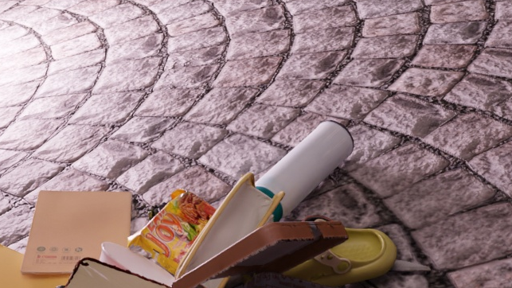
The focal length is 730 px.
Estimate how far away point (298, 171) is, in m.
1.02
